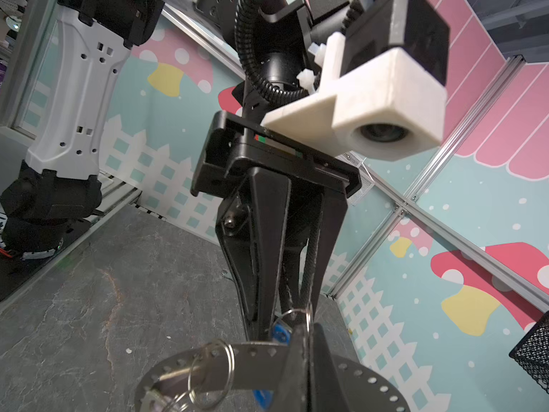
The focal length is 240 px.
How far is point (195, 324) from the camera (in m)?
0.46
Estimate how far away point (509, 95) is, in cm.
73.8
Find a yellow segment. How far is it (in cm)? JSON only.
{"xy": [470, 306], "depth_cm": 56.4}
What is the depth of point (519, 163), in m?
0.63
